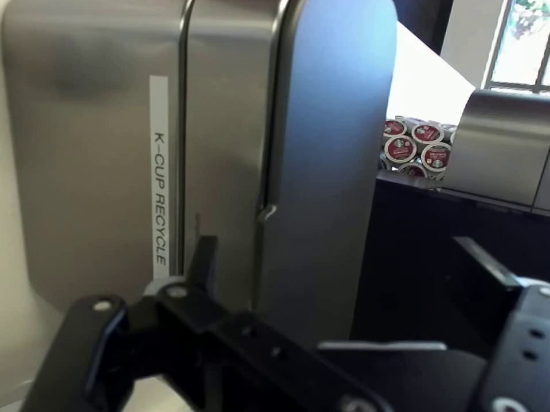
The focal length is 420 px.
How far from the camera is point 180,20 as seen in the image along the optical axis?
0.183 m

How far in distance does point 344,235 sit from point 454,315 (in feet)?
0.775

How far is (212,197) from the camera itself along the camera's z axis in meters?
0.194

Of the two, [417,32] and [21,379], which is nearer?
[21,379]

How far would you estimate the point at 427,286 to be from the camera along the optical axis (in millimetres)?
433

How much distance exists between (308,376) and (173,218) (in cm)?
15.2

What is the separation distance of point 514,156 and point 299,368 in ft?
1.498

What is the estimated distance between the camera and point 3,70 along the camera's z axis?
0.265 meters

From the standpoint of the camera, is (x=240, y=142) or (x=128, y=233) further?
(x=128, y=233)

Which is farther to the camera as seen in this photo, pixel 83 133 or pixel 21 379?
pixel 21 379

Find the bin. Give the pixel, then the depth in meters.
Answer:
(94, 159), 0.243 meters

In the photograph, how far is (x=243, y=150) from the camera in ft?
0.573

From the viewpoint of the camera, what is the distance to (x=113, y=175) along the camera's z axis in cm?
23.6

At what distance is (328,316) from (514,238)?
0.216m

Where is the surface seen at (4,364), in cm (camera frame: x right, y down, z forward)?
(-20.7, 12.2, 31.1)

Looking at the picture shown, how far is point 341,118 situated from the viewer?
208 mm

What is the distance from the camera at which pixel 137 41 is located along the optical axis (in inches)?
7.68

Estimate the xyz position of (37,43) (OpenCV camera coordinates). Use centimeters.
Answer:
(-14.3, -9.8, 24.7)
